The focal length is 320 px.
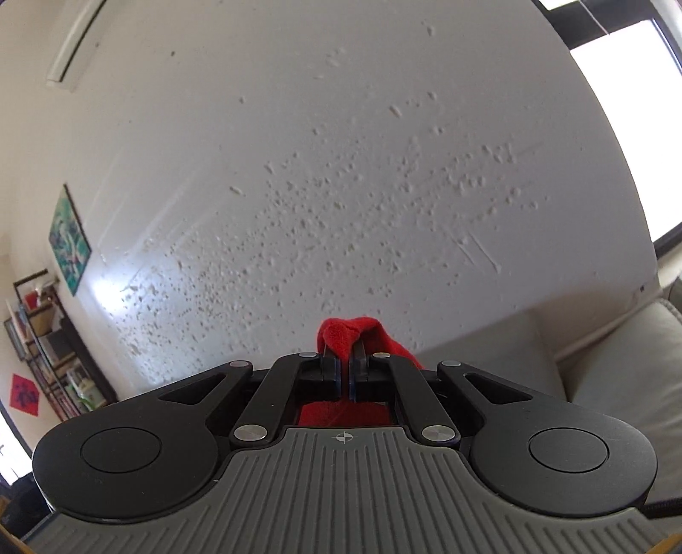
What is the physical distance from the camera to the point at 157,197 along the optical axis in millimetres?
757

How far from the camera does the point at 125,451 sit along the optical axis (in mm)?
44

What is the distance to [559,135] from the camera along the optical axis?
48.0 cm

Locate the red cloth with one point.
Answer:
[345,335]

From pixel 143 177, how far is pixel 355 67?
649mm

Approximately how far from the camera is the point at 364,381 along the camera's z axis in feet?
0.316

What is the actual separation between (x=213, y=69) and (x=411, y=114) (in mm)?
484

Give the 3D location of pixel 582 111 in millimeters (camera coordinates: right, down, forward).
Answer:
(465, -318, 444)

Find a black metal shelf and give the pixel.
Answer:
[56,349]

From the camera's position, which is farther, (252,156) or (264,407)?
(252,156)

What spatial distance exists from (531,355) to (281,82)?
0.749 m

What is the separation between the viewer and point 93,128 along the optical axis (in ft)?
2.474

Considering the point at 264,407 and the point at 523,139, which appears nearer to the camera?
the point at 264,407

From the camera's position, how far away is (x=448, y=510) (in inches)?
1.50

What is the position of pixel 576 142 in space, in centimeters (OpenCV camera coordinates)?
(45.2, -25.5, 47.3)

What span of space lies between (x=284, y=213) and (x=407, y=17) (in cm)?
50.3

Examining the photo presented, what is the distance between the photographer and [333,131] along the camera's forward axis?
0.599 meters

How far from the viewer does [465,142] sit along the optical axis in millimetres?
546

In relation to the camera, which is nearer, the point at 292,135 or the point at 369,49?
the point at 369,49
